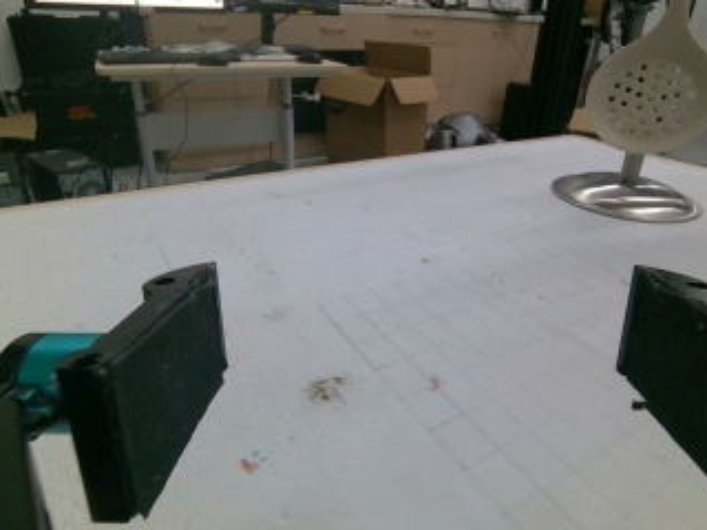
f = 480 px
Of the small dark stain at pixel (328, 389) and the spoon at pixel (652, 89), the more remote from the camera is the spoon.
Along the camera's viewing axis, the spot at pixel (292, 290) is 12.8 in out.
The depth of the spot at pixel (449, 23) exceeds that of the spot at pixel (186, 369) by 109.3 in.
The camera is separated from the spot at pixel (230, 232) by 16.0 in.
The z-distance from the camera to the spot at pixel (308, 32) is 98.6 in.
